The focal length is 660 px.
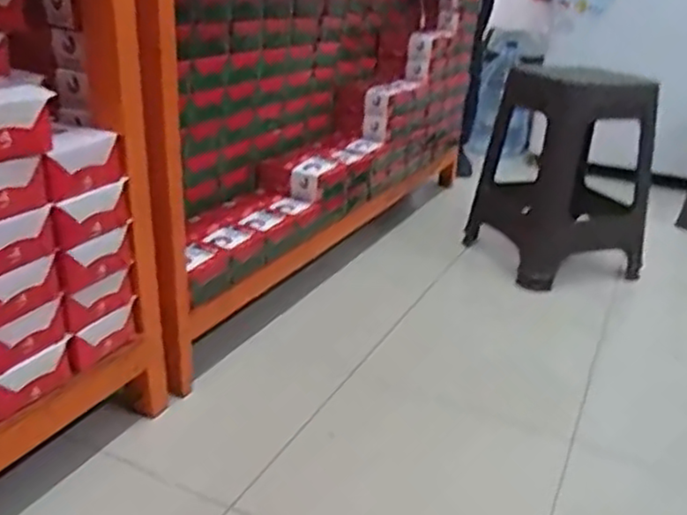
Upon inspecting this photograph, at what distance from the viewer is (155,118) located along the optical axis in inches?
38.38

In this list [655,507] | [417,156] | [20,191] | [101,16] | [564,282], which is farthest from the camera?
[417,156]

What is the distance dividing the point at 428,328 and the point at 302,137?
59.5cm

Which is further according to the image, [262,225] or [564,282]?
[564,282]

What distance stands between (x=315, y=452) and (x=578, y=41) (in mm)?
2062

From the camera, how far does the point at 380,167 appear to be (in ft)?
5.837

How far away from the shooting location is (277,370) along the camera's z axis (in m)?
1.288

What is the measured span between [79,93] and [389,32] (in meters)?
1.186

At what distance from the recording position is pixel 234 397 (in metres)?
1.185

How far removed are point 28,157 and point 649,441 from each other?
41.99 inches

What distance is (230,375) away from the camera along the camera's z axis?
1.234 metres

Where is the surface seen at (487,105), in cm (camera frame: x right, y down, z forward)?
(59.8, -63.3, 275.0)

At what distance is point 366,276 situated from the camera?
165.8cm

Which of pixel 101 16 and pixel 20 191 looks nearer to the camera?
pixel 20 191

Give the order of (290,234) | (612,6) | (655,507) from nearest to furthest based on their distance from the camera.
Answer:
(655,507) < (290,234) < (612,6)

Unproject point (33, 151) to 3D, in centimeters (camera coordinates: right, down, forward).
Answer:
(-35.6, -12.2, 75.9)

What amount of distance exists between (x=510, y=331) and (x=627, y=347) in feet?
0.815

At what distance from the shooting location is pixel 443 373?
1291 mm

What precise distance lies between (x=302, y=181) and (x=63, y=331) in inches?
27.52

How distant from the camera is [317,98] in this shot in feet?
5.614

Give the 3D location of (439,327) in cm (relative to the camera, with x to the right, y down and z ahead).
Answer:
(21.2, 15.4, 145.5)

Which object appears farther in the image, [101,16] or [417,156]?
[417,156]

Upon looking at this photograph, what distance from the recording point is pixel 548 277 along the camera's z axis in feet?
5.388
